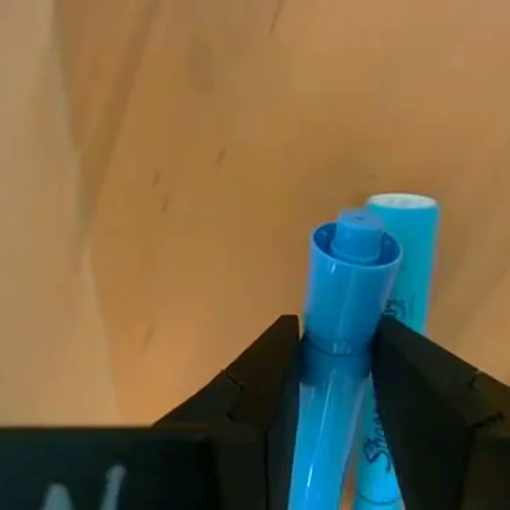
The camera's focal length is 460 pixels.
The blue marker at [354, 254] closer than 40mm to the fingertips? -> Yes
